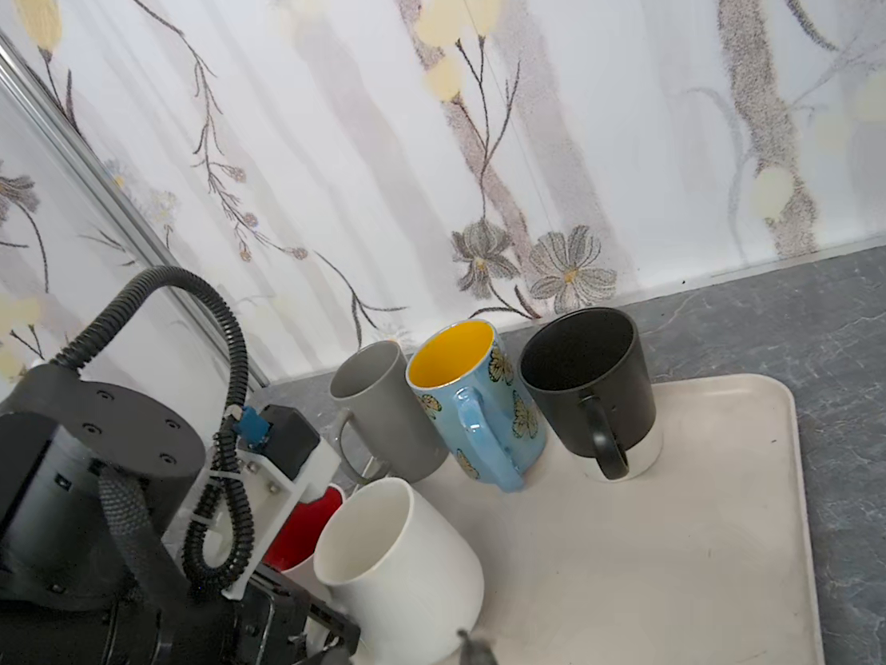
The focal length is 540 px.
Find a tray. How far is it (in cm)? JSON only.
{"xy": [652, 616], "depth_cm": 33.0}
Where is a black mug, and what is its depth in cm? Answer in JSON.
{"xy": [615, 440], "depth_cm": 34.9}
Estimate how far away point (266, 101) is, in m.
0.66
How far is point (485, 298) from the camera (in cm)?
70.6
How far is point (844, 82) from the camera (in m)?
0.45
